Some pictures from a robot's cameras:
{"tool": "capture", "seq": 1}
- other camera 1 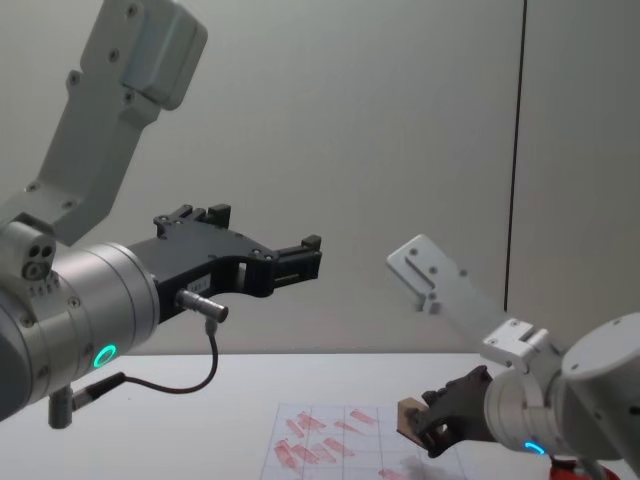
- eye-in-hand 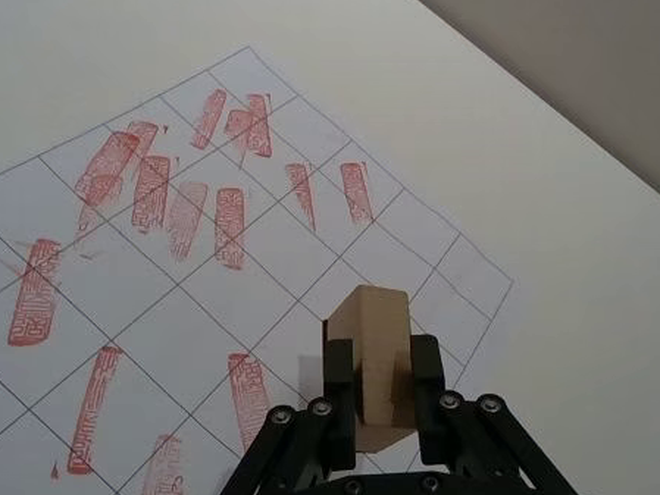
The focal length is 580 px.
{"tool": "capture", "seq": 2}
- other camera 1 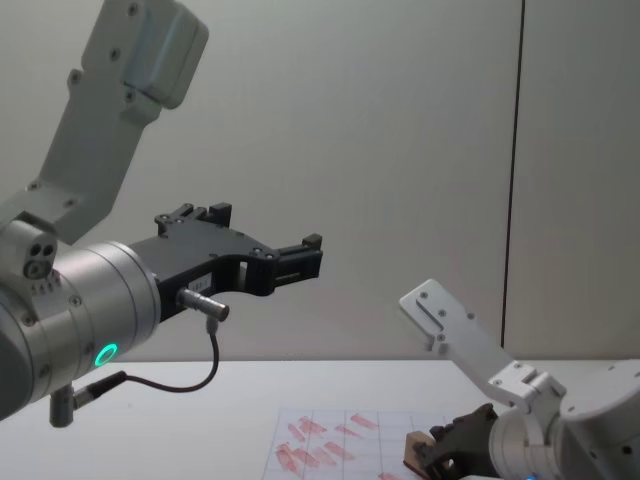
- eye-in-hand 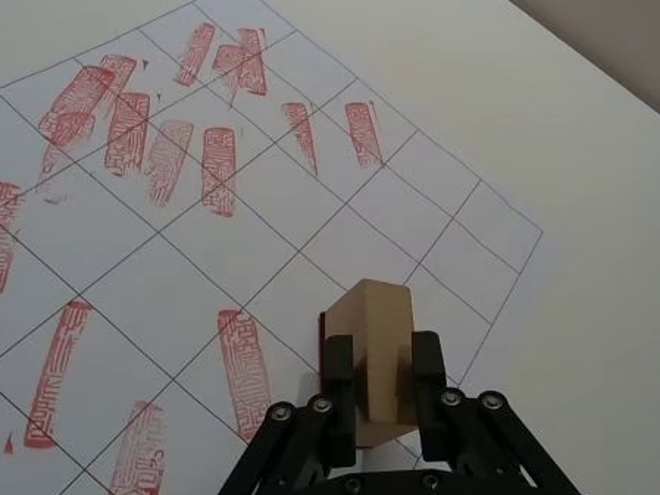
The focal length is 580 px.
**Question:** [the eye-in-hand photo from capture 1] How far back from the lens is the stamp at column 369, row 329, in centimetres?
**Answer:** The depth is 17.2 cm.

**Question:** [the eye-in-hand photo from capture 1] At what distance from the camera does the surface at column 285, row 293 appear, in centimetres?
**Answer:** Its depth is about 25.9 cm.

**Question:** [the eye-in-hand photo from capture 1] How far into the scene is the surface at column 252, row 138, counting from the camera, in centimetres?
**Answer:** It's about 29.3 cm away.

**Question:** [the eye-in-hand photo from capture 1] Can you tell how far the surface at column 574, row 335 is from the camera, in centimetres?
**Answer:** About 31.3 cm.

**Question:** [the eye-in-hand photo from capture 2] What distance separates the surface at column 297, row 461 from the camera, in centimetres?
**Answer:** The surface at column 297, row 461 sits about 13.1 cm away.

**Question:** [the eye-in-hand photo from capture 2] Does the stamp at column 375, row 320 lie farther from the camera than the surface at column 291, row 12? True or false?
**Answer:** false

